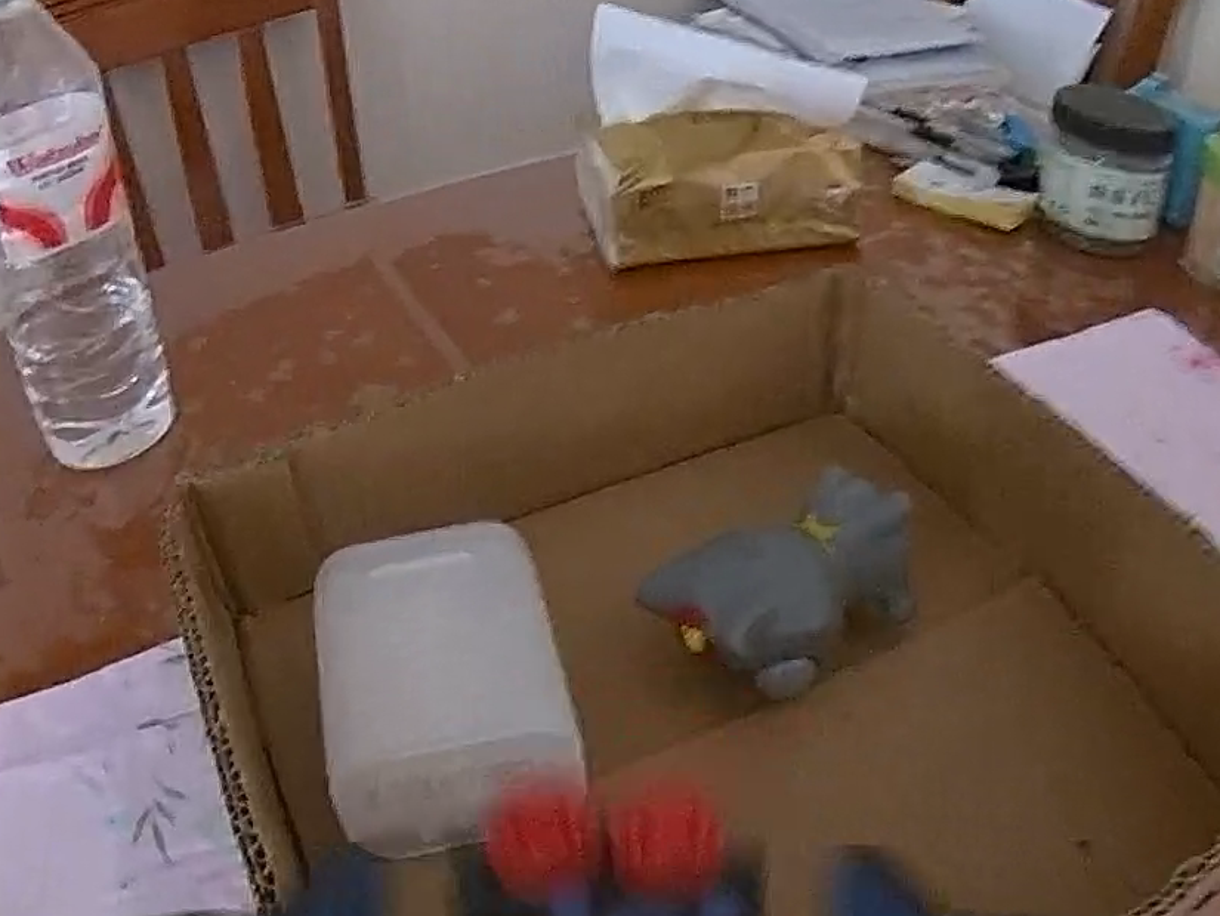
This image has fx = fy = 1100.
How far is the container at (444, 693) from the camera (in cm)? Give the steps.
Actual size ≈ 6.2 cm
Edge pixels: (320, 714), (562, 666)
Apparent size = √((562 - 320)² + (714 - 666)²) = 247 px
Distance from the camera = focal length × actual size / apparent size = 1100 × 6.2 / 247 = 27.6 cm
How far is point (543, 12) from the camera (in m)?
1.19
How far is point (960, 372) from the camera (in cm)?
34.1
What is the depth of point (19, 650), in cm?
36.4
